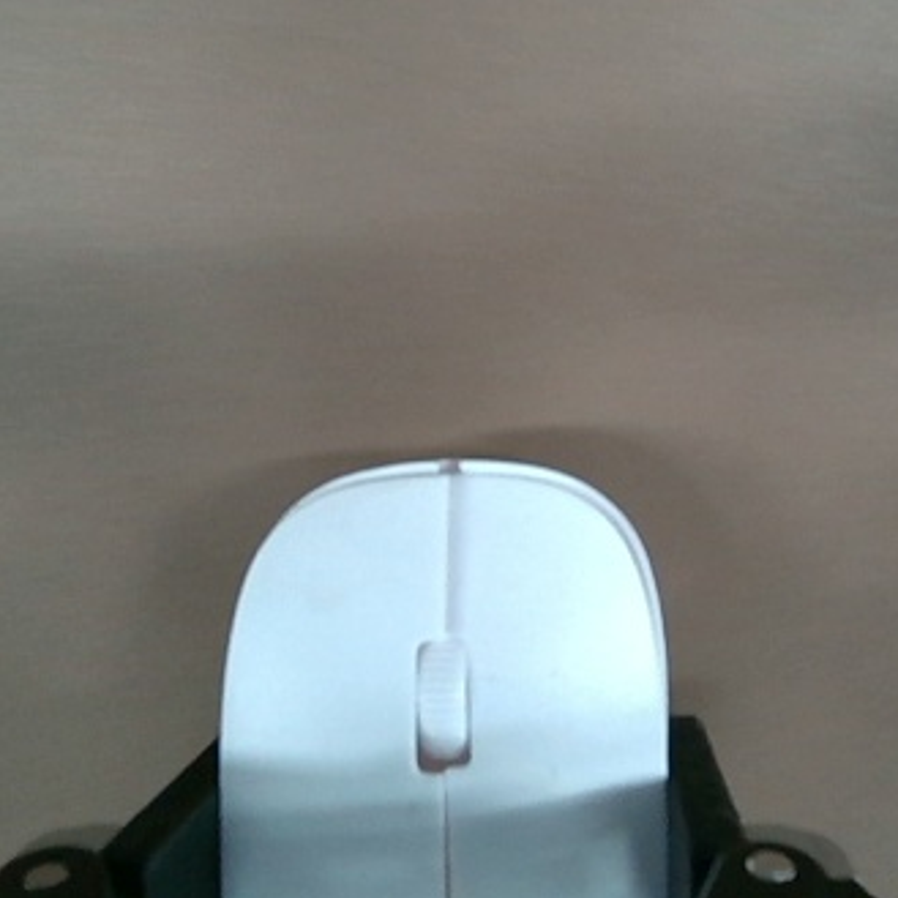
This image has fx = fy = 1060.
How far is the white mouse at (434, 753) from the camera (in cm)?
13.8
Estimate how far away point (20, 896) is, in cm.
11.1
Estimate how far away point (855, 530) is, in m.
0.162
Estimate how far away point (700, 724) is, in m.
0.154
